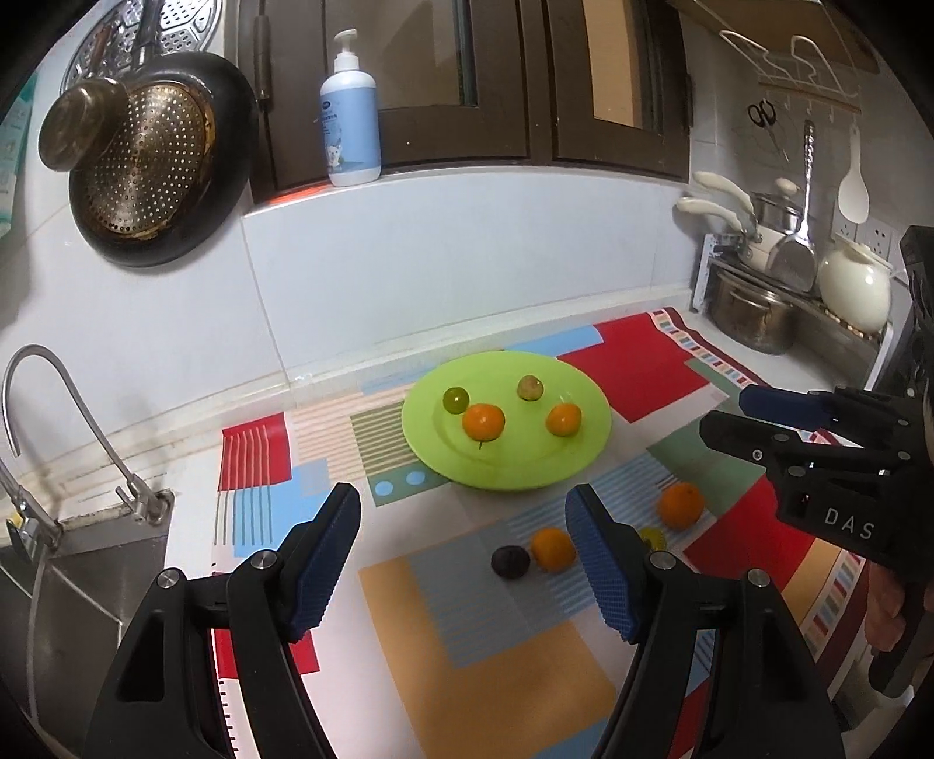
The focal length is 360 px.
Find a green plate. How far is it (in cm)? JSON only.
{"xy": [590, 445], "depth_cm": 32.3}
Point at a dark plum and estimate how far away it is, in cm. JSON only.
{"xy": [509, 561], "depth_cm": 23.1}
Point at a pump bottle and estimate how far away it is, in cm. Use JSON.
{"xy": [350, 117], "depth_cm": 26.3}
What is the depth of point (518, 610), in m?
0.22
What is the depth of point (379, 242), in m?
0.35
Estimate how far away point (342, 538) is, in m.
0.10
